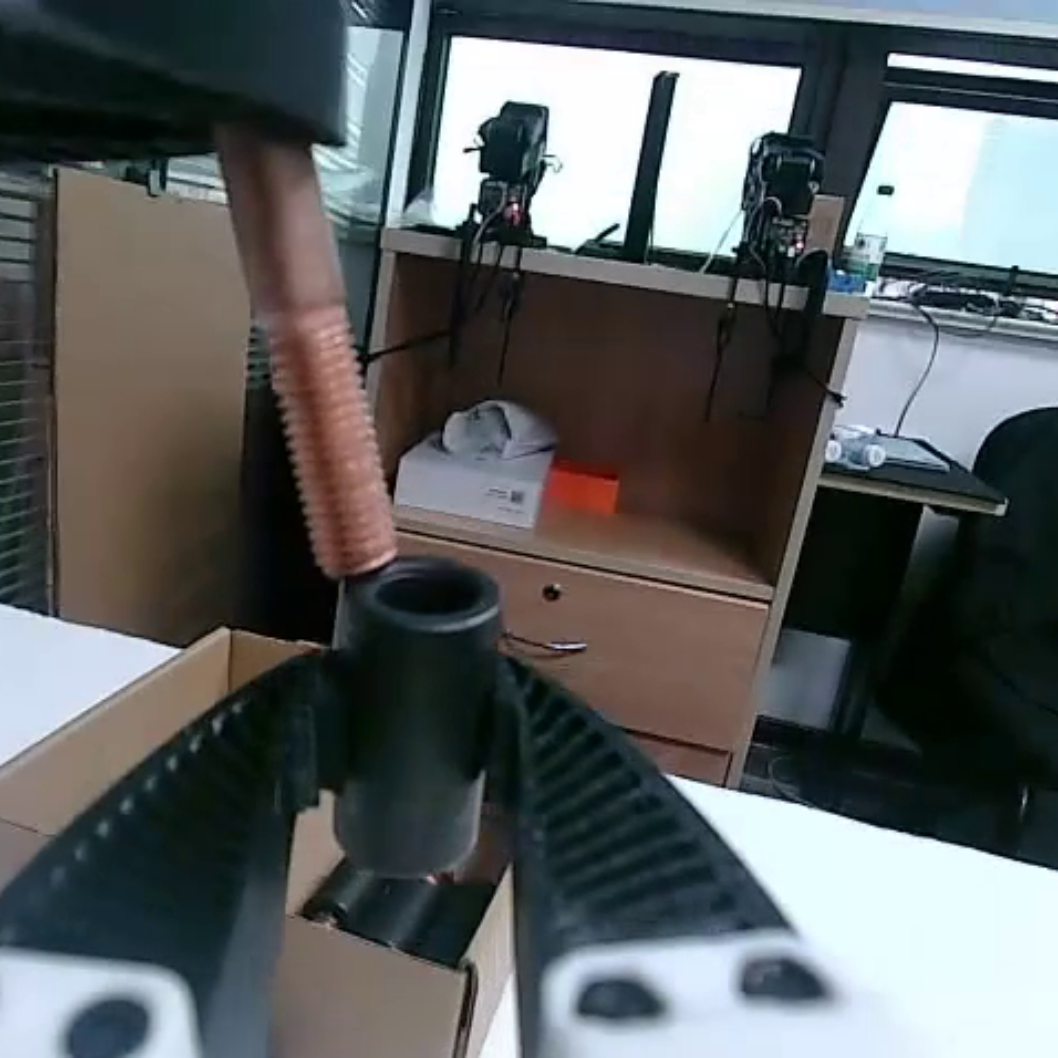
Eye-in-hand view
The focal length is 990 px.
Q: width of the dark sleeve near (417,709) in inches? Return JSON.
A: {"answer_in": 0.7}
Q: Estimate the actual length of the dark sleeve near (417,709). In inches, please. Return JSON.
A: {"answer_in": 1.6}
